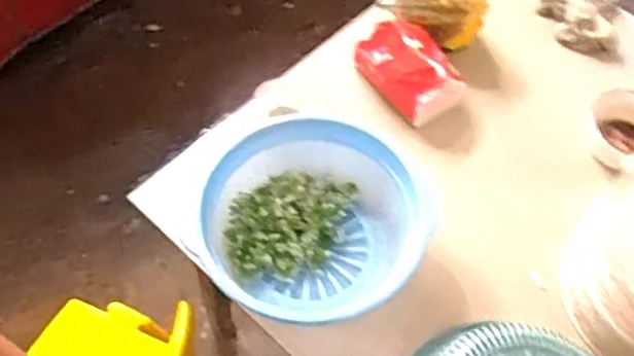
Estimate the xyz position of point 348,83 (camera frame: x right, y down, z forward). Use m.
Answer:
(0.046, -0.137, 0.971)

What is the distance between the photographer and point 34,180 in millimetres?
1527

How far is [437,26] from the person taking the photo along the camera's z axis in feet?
3.13

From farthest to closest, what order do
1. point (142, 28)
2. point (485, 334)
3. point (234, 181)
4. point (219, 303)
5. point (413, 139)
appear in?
point (142, 28), point (219, 303), point (413, 139), point (234, 181), point (485, 334)

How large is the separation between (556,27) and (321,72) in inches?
14.74

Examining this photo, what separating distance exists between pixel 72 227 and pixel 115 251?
4.38 inches

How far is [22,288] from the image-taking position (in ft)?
4.54

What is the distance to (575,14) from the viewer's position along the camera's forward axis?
101.8 centimetres

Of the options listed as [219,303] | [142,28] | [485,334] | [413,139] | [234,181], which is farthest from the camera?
[142,28]

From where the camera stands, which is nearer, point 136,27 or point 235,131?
point 235,131

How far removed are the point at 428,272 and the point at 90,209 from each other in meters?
0.91

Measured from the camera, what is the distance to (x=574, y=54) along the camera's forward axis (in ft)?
3.32

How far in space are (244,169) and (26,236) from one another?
79.6 cm

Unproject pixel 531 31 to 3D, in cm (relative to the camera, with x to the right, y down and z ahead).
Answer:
(33.6, -23.0, 104.4)

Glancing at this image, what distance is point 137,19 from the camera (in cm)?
180.1

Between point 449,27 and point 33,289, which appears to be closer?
point 449,27

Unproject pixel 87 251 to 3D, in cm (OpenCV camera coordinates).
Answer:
(-48.7, 15.7, 141.8)

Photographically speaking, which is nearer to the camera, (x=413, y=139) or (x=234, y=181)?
(x=234, y=181)

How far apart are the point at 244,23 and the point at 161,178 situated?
1.06 metres

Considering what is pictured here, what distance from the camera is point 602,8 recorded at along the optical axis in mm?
1025

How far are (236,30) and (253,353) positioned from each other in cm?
94.0

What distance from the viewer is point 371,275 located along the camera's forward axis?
82.6cm

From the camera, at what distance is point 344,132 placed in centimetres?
84.8
